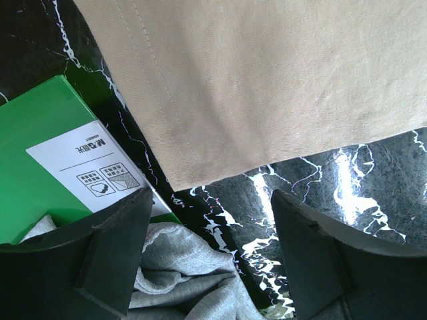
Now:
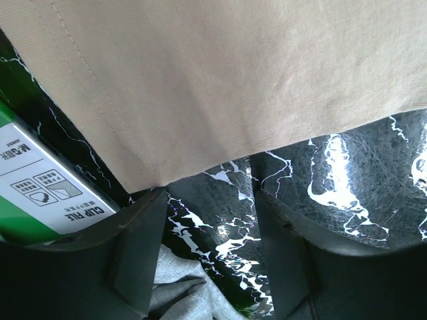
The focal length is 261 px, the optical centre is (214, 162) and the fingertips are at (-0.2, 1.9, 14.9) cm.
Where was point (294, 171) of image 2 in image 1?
[323, 176]
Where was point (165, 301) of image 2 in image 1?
[198, 292]
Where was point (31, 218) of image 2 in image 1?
[85, 208]
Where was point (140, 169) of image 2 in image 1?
[188, 169]
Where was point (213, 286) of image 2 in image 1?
[240, 281]
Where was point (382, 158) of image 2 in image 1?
[404, 167]
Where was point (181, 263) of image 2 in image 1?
[216, 255]
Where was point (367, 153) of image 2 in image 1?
[390, 162]
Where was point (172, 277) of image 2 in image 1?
[208, 268]
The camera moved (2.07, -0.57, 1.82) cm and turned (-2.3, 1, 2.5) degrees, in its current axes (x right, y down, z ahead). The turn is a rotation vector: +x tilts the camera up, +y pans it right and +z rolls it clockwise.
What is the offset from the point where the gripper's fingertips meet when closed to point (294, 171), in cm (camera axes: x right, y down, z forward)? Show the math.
Match in image 1: (323, 176)
Lens distortion: small
With the camera's turn undone = (323, 176) rotated by (2.3, -1, -2.5) degrees = (318, 161)
Parallax in x = 318 − 294 = 24 px
Pixels from centre = 318 − 214 = 104 px
Depth = (focal length × move right − pixels from centre × move ahead) / parallax = (261 × 2.07 − 104 × 1.82) / 24 = (540.27 − 189.28) / 24 = 350.99 / 24 = 14.6 cm
Right of the camera = (x − centre x) × depth / focal length = (294 − 214) × 14.6 / 261 = 4.5 cm
Down from the camera = (y − centre y) × depth / focal length = (171 − 162) × 14.6 / 261 = 0.5 cm
From the fingertips = (right, down, depth) − fingertips = (4.5, 0.5, 14.6) − (-0.2, 1.9, 14.9) = (4.7, -1.4, -0.3) cm
Would closing now pinch that exact spot? maybe
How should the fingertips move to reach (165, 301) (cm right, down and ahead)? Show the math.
Match in image 1: (198, 292)
Lens distortion: small
With the camera's turn undone = (198, 292) rotated by (2.3, -1, -2.5) degrees = (199, 280)
Parallax in x = 199 − 165 = 34 px
Pixels from centre = 199 − 214 = -15 px
Depth = (focal length × move right − pixels from centre × move ahead) / parallax = (261 × 2.07 − (-15) × 1.82) / 34 = (540.27 − (-27.3)) / 34 = 567.57 / 34 = 16.7 cm
Right of the camera = (x − centre x) × depth / focal length = (165 − 214) × 16.7 / 261 = -3.1 cm
Down from the camera = (y − centre y) × depth / focal length = (301 − 162) × 16.7 / 261 = 8.9 cm
From the fingertips = (right, down, depth) − fingertips = (-3.1, 8.9, 16.7) − (-0.2, 1.9, 14.9) = (-2.9, 7.0, 1.8) cm
Would closing now pinch that exact spot? no
